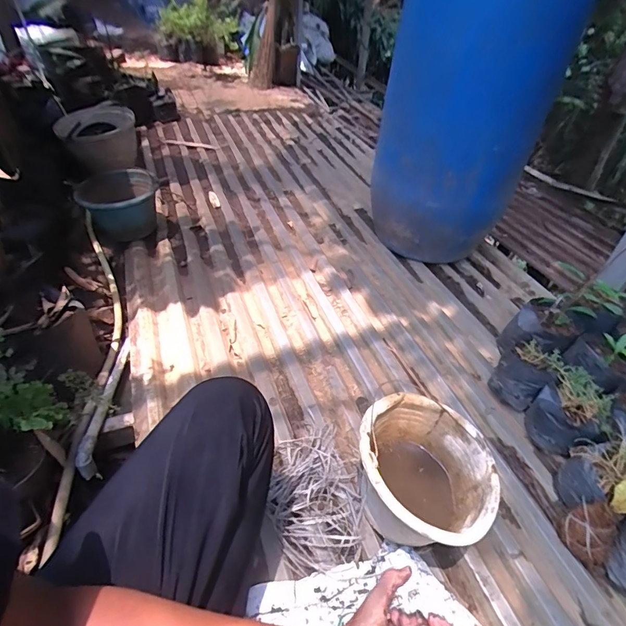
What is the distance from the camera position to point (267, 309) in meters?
1.159

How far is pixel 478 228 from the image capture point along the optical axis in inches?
51.35

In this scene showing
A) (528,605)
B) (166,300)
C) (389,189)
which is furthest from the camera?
(389,189)

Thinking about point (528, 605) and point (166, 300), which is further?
point (166, 300)

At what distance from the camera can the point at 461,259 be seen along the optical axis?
4.609 feet

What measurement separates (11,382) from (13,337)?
5.12 inches

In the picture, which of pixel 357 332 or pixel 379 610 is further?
pixel 357 332

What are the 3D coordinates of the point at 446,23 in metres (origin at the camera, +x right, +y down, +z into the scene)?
(0.344, -0.749, 1.060)

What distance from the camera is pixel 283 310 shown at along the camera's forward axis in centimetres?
116.5

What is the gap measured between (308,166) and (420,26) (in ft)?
2.730

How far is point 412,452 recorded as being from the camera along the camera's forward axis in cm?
80.3

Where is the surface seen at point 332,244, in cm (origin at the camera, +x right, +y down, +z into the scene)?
(6.8, -23.8, 142.2)

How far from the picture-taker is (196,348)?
1041mm

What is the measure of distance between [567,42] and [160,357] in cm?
124.9

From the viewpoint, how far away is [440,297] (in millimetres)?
1283

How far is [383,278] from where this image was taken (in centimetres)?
131.7

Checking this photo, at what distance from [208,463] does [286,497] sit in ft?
1.078

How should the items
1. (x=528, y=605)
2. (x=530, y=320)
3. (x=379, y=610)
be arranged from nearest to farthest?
(x=379, y=610)
(x=528, y=605)
(x=530, y=320)

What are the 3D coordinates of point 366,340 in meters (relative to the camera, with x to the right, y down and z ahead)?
(0.143, 0.073, 1.101)

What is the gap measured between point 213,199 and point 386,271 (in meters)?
0.698

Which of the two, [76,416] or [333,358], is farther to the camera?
[333,358]

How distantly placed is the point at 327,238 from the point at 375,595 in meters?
1.173

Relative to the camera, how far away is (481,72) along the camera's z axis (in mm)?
1085
